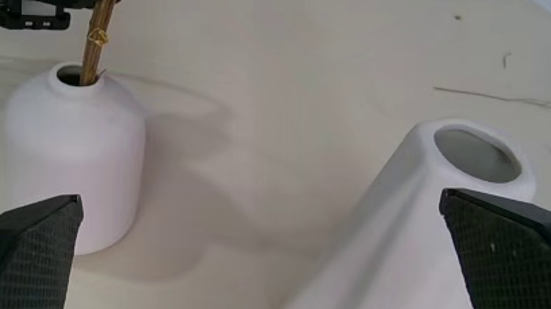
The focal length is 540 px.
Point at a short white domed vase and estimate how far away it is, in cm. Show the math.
Location: (76, 139)
Opposite edges: (8, 159), (142, 159)
Size in the image = 142 - 8 = 134 px
Real size ~ 6.7 cm
Depth = focal length * real size / size in the image = 540 * 6.7 / 134 = 27.0 cm
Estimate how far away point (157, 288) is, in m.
0.309
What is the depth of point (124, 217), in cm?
30.1
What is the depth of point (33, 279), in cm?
7.7
